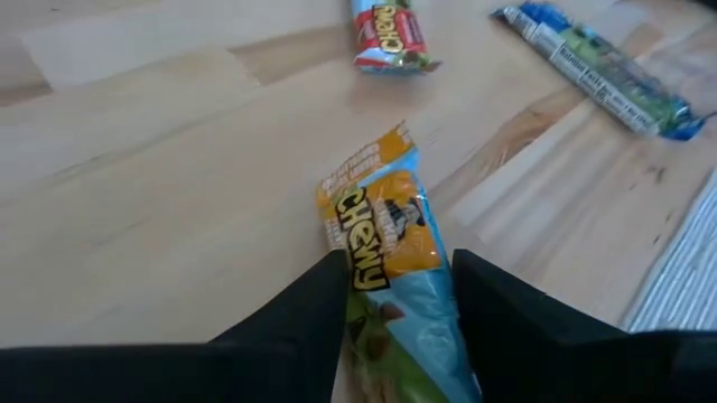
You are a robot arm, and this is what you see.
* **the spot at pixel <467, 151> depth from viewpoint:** 16 centimetres
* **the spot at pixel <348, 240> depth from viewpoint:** 11 centimetres
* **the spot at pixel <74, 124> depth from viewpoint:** 13 centimetres
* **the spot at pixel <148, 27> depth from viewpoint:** 17 centimetres
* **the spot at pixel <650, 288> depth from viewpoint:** 13 centimetres
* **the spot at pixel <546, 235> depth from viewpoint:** 14 centimetres
